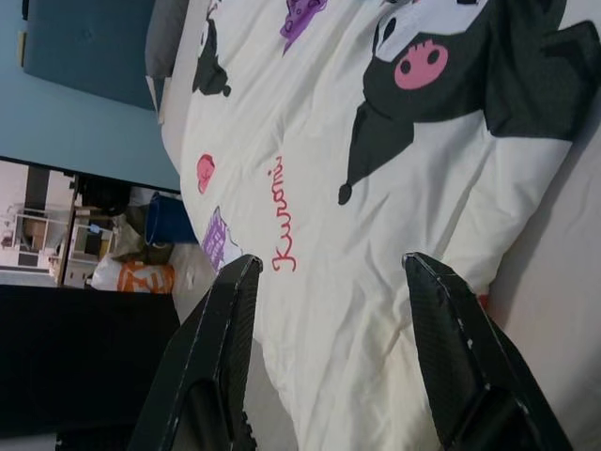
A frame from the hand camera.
- Say which is more distant from the camera: pixel (499, 107) or pixel (361, 418). Answer in a sentence.
- That would be pixel (361, 418).
- What distance separates pixel (545, 225) from the camera? Use cm. No need to be exact. Tell me briefly.
- Estimated at 23 cm.
- At what distance from the camera does pixel (332, 198) appear? Use cm. No need to be exact. Tell me briefly.
- 34 cm.
- Which sits in front relative to the camera, pixel (413, 281) or pixel (498, 67)? Answer in a sentence.
- Pixel (413, 281) is closer.
- Find the depth of pixel (559, 76). Use cm. No need to be exact. Answer in a sentence.
- It's about 23 cm away.
